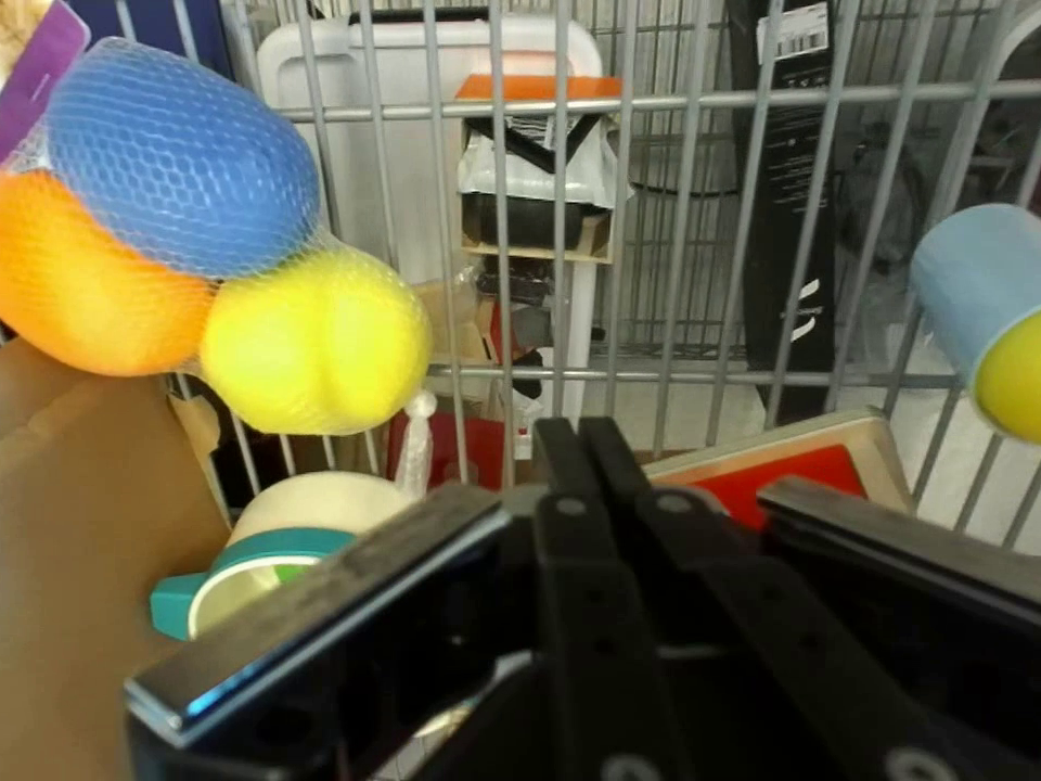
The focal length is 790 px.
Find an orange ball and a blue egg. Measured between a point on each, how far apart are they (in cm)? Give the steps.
Orange ball: at (108, 310), depth ≈ 25.6 cm
Blue egg: at (180, 161), depth ≈ 22.2 cm
Difference in the image plane ≈ 5.1 cm
Depth difference = 25.6 - 22.2 = 3.4 cm
Straight-line distance = sqrt(difference in the image plane^2 + depth difference^2) = sqrt(5.1^2 + 3.4^2) = 6.1 cm
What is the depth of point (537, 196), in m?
0.628
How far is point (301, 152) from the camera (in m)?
0.246
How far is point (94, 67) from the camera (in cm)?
22.7
